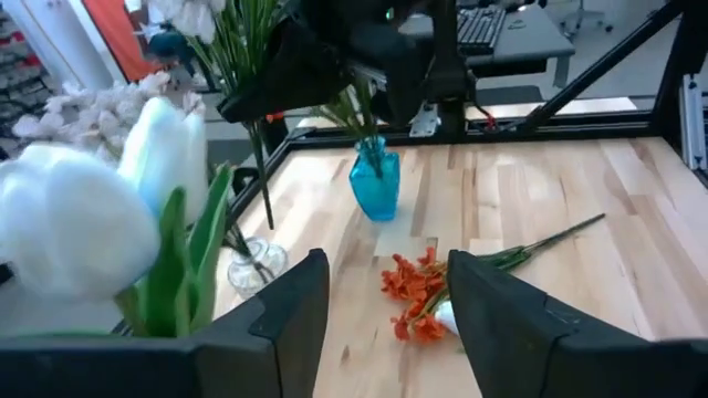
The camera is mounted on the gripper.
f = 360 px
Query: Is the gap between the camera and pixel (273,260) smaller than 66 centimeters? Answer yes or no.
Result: yes
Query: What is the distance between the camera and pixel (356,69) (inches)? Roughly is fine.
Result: Depth: 9 inches.
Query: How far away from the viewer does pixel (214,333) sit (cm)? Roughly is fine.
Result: I'd estimate 6 centimeters.
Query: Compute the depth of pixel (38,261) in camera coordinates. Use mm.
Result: Depth: 90 millimeters.
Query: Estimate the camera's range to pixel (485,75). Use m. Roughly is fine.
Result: It's 0.95 meters away.
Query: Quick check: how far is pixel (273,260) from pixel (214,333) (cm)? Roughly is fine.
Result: approx 39 centimeters
